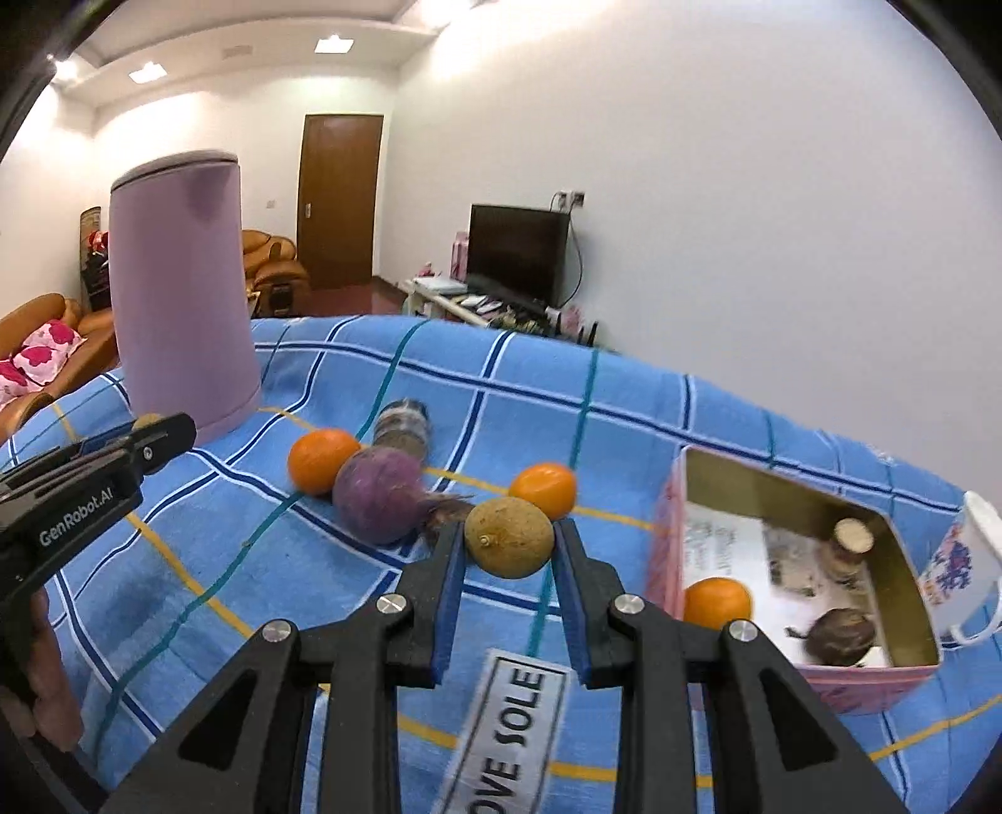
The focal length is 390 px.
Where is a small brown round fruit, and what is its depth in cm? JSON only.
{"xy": [510, 546], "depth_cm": 10.7}
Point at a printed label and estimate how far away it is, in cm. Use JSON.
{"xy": [510, 732], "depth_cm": 11.9}
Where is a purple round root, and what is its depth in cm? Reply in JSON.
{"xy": [379, 494], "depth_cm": 17.9}
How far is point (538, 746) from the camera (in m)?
0.114
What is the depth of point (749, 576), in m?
0.197
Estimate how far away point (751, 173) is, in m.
0.875
